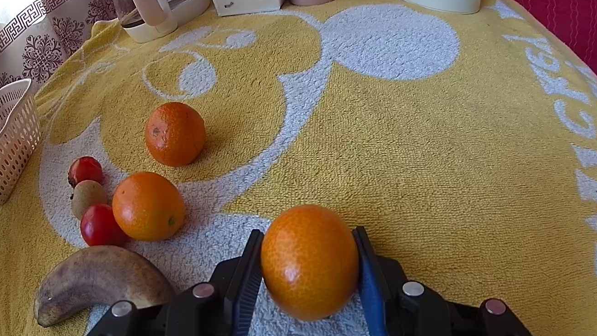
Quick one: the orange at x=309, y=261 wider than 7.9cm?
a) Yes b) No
b)
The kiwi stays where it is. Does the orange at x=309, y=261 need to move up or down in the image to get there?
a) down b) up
b)
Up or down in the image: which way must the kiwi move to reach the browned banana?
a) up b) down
b)
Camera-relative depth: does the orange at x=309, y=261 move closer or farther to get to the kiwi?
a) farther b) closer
a)
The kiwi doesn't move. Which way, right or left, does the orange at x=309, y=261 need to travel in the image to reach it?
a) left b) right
a)
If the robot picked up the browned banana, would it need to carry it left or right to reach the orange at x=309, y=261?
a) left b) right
b)
